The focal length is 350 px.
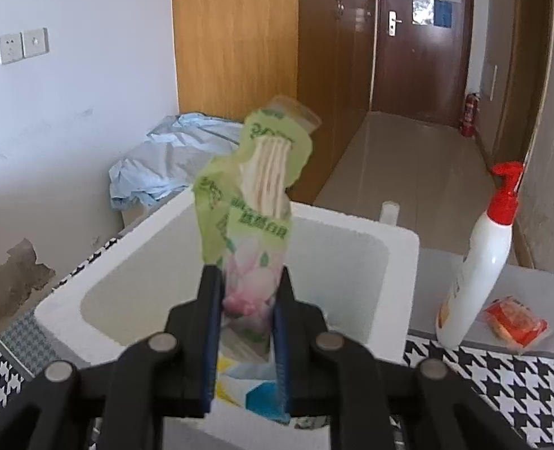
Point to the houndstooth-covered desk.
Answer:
(526, 373)

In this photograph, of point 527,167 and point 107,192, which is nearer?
point 107,192

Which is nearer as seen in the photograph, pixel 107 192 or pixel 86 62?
pixel 86 62

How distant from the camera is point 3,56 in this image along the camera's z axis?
66.7 cm

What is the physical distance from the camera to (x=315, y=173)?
1869mm

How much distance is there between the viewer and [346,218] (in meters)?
0.240

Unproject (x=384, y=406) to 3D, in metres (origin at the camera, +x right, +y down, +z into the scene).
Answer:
(0.023, 0.038, 0.062)

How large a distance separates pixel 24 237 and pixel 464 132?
3644 millimetres

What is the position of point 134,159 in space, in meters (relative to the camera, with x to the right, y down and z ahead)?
(-0.542, -0.246, 1.222)

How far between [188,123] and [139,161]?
13.78 inches

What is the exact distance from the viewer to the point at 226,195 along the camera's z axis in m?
0.129

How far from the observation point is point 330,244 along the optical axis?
0.239 m

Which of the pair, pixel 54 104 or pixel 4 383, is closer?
pixel 4 383

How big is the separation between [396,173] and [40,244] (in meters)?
2.208

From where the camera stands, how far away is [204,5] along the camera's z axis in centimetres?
120.6

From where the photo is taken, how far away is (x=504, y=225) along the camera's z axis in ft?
0.840

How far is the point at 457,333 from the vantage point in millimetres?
312
